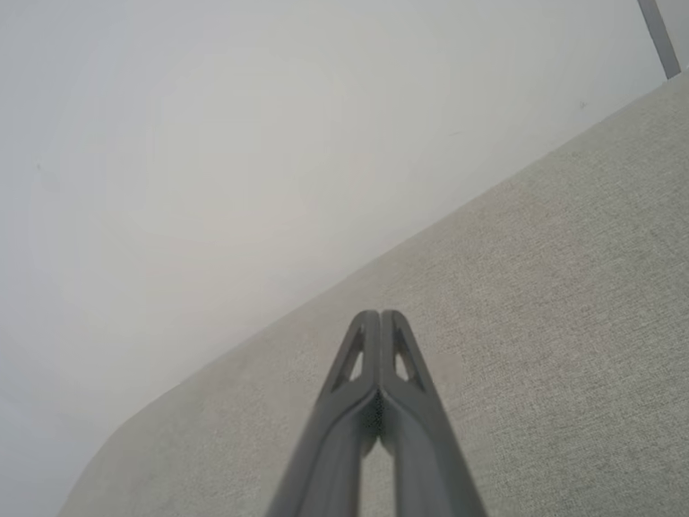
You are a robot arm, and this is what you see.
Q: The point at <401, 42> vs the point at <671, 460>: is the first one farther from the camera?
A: Yep
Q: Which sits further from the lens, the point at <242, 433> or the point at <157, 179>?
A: The point at <157, 179>
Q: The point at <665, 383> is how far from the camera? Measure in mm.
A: 177mm
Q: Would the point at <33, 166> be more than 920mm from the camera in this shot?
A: Nope
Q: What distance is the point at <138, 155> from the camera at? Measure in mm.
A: 626mm
